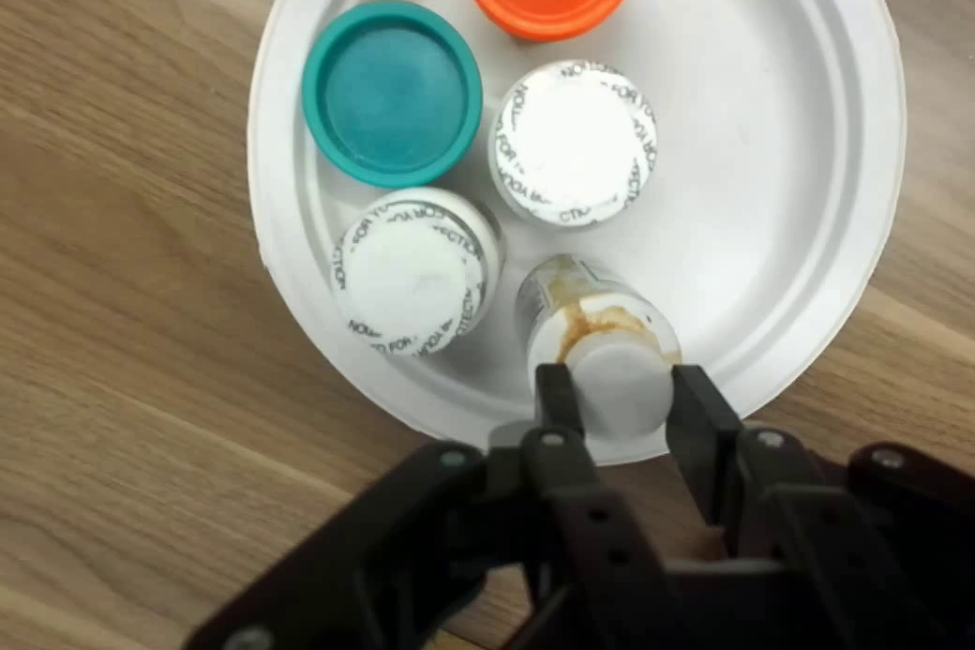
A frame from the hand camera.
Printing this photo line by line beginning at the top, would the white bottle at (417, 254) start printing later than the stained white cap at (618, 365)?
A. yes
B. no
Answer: B
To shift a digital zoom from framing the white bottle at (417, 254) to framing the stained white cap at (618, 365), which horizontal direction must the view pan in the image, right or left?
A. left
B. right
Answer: B
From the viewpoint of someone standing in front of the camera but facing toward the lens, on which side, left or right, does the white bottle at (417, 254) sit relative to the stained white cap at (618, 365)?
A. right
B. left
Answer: A
